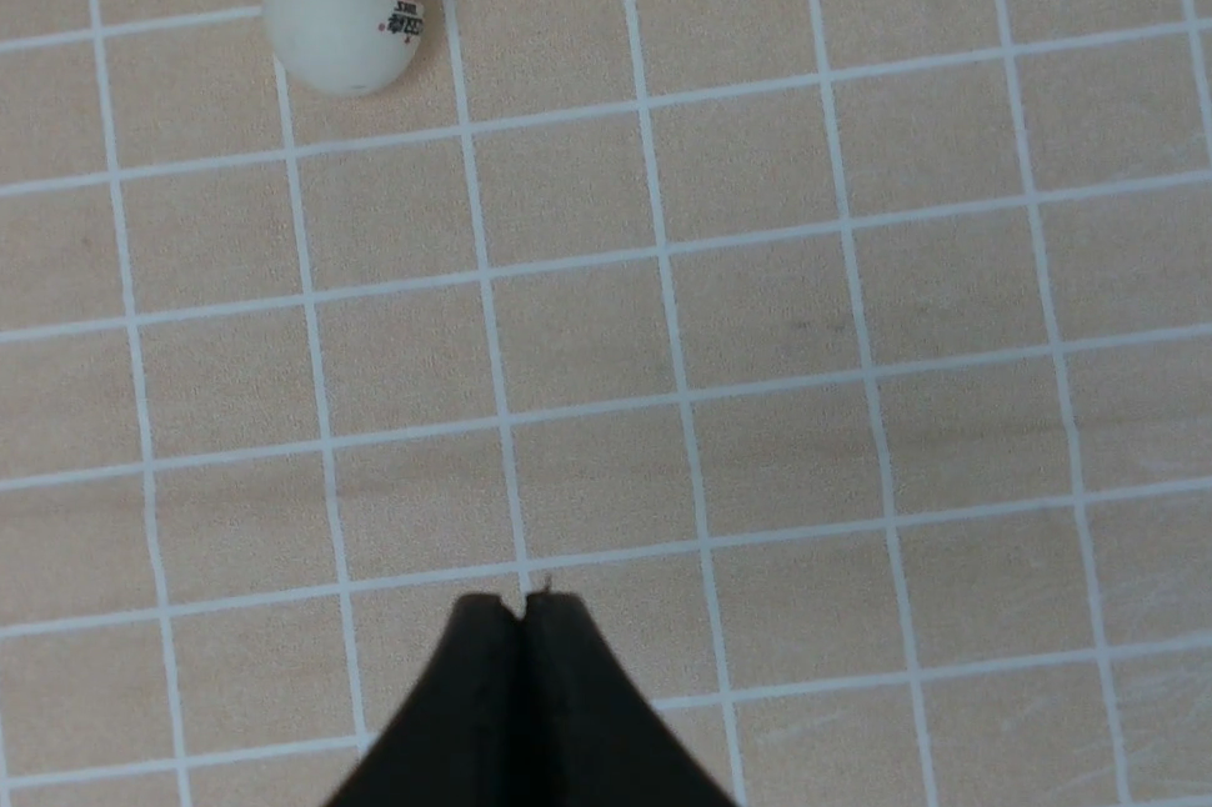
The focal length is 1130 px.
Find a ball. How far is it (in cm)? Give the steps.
Position in the image: (342, 1)
Edge pixels: (264, 15), (422, 15)
Span in the image = 422 − 264 = 158 px
Real span ≈ 3.9 cm
Distance from the camera = focal length × real span ÷ span in the image = 1130 × 3.9 ÷ 158 = 27.9 cm
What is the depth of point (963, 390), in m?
0.294
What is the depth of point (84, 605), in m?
0.299
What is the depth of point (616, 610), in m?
0.294
